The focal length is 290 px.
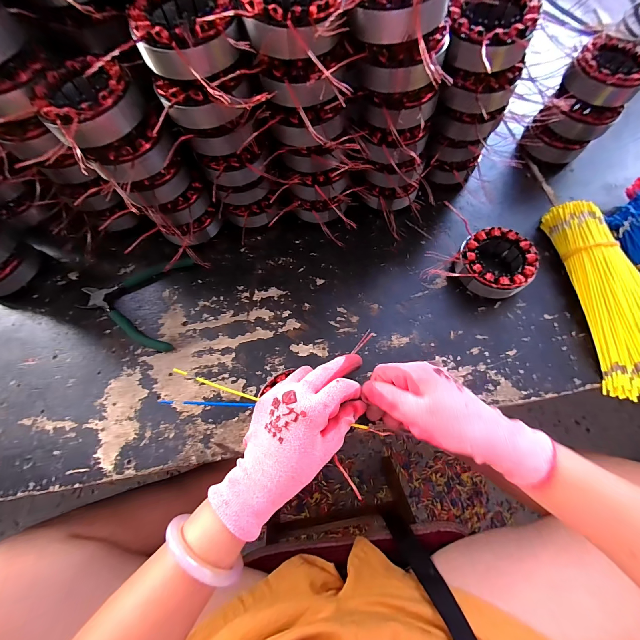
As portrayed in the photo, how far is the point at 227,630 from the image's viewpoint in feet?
1.040

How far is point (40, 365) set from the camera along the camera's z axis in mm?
350

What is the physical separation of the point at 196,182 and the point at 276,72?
0.541 feet

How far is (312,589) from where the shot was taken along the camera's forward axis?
36.9 centimetres

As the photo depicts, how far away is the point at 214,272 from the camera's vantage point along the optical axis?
1.313 feet

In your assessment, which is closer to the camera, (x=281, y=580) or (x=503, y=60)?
(x=503, y=60)

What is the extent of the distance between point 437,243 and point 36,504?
1.185 meters

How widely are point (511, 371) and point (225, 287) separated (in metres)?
0.372

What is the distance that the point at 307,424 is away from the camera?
0.229m

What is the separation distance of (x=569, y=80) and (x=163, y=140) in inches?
19.84

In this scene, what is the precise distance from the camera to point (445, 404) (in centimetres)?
23.0

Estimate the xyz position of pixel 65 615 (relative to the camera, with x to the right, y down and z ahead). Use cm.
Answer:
(-27.9, 32.3, 31.4)

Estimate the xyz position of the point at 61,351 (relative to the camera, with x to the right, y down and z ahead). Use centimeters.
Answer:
(-32.6, 4.0, 36.1)

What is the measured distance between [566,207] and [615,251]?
7.6 centimetres

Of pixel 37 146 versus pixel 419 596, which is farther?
pixel 419 596

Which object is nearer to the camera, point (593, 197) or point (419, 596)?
point (419, 596)

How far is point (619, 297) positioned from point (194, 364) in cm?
49.7

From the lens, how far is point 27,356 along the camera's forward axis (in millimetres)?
358

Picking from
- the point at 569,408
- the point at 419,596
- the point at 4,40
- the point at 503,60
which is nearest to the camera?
the point at 4,40

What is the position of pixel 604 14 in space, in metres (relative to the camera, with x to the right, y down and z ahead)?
(0.580, -0.622, 0.584)

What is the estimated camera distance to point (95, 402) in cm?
33.3

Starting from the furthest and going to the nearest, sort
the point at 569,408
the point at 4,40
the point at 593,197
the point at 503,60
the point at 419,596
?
the point at 569,408 > the point at 593,197 > the point at 419,596 > the point at 503,60 > the point at 4,40

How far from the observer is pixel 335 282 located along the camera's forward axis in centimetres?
38.9
